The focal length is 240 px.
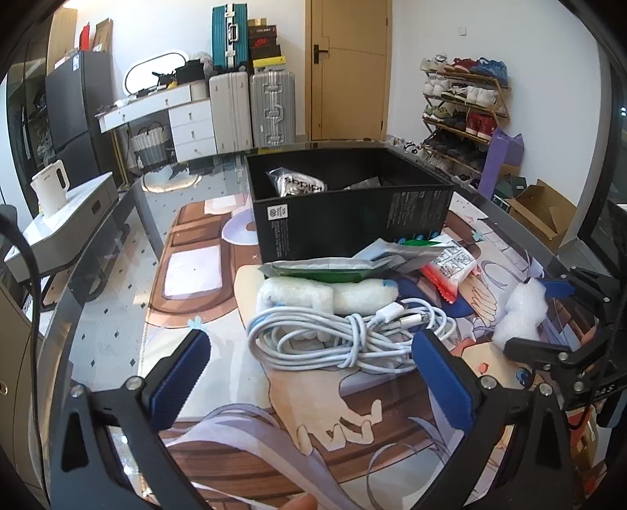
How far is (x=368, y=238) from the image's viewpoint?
19.1cm

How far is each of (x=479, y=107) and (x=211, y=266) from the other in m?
1.640

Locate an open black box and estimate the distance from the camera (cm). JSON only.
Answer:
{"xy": [353, 220], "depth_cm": 17.4}

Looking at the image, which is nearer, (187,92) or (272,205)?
(272,205)

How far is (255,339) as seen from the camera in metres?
0.128

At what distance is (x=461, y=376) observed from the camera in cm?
6.6

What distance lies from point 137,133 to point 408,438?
8.529ft

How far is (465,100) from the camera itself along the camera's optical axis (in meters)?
1.034

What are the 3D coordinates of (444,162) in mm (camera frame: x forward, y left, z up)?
(1547, -1025, 763)

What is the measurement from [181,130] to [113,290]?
1842 millimetres

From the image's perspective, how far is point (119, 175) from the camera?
1.585m

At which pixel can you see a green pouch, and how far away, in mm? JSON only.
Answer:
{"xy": [321, 269], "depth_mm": 134}

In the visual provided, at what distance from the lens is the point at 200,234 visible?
0.249 meters

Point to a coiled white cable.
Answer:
(345, 334)

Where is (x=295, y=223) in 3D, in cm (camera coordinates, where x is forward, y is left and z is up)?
(16.2, 1.2, 2.5)

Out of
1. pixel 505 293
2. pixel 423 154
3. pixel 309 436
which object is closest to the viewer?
pixel 309 436

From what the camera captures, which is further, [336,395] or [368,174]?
[368,174]

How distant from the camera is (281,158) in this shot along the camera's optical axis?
239 millimetres

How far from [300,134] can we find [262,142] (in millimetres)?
665

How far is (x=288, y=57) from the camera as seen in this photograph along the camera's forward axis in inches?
64.24
